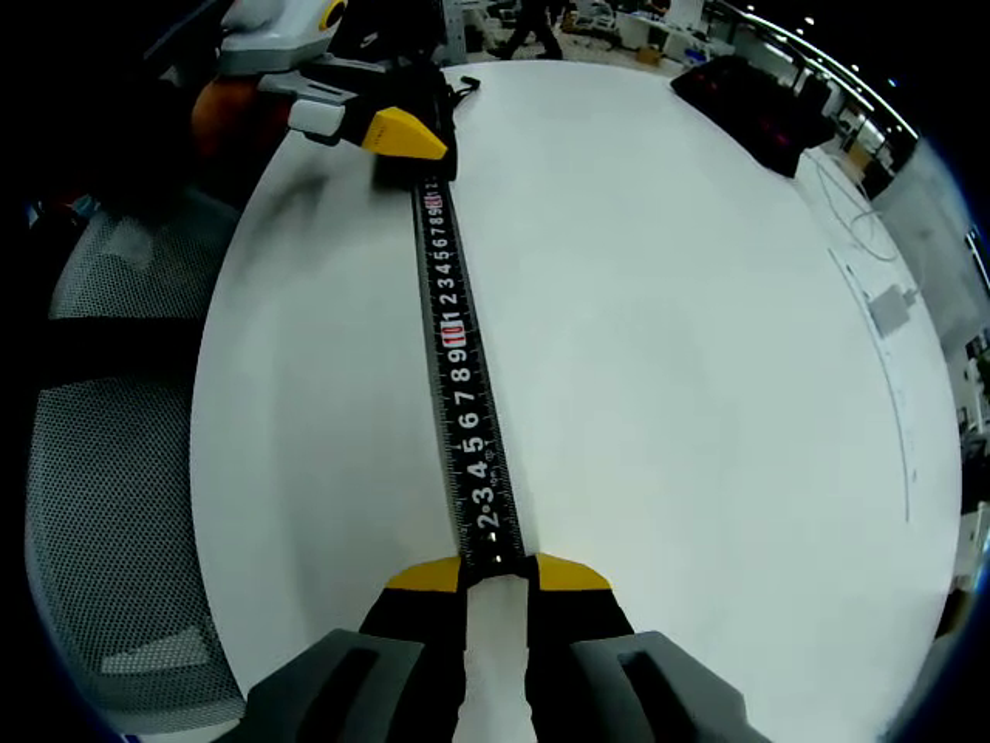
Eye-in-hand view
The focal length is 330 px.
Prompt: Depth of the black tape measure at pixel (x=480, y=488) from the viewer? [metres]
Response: 0.116 metres

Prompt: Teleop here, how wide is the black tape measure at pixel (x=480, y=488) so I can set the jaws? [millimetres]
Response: 22 millimetres

